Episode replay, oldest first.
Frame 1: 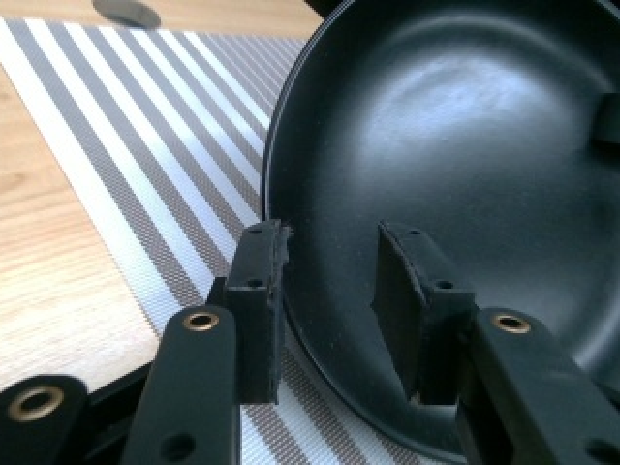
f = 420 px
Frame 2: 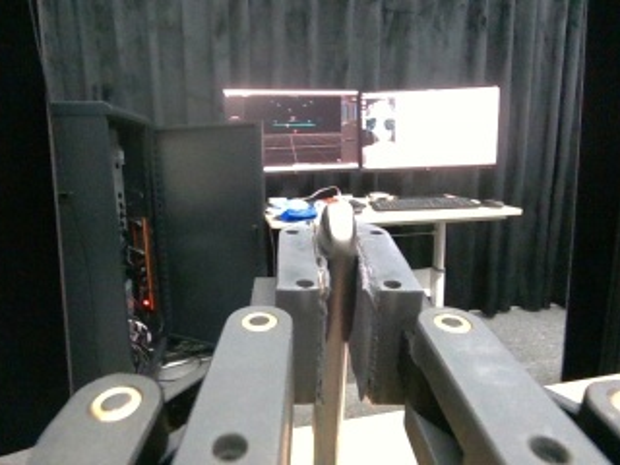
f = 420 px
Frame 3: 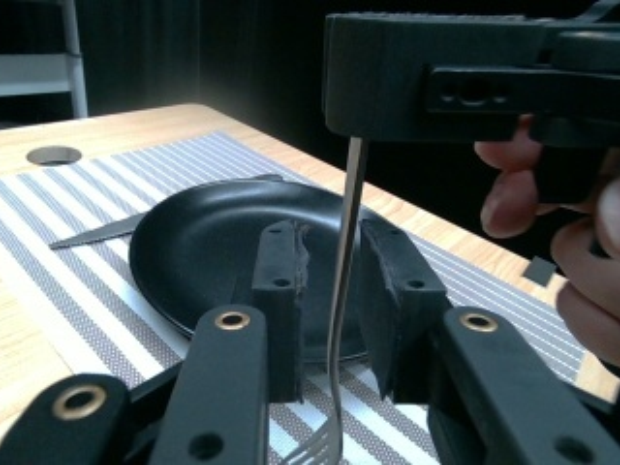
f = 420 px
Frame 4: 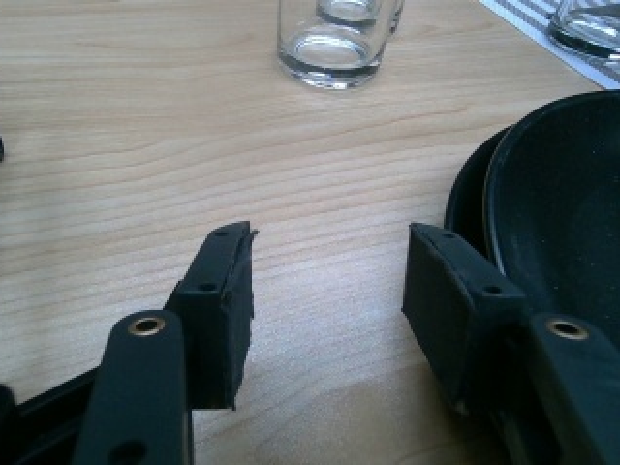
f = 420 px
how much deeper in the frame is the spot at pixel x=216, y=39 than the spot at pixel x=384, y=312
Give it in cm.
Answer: Approx. 10.7cm
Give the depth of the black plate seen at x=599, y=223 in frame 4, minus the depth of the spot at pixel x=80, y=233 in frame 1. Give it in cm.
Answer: -3.2cm
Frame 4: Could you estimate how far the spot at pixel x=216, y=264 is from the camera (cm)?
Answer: Approx. 8.1cm
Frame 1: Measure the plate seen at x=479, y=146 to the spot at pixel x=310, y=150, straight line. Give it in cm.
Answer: Approx. 8.3cm
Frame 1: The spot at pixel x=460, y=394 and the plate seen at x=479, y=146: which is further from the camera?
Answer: The plate seen at x=479, y=146
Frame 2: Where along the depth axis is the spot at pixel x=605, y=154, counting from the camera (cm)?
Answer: Approx. 137.6cm
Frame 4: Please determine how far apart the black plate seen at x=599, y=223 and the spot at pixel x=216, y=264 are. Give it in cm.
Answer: Approx. 13.7cm
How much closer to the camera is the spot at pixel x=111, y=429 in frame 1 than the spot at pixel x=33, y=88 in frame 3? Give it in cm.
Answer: 155.4cm
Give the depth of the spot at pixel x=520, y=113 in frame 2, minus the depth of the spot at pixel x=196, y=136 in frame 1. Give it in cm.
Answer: 203.4cm
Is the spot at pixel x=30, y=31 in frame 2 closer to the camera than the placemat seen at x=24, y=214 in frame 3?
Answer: No
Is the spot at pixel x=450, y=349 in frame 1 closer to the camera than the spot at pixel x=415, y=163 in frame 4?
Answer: Yes
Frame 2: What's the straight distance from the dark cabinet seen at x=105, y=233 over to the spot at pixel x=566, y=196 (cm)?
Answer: Approx. 239.7cm
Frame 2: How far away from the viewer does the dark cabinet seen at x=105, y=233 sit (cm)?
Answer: Approx. 132.7cm
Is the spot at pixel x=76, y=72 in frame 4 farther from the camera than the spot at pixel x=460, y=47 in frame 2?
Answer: No
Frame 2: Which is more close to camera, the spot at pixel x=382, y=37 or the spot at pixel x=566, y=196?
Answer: The spot at pixel x=382, y=37
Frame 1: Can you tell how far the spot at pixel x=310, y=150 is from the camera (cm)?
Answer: Approx. 17.8cm
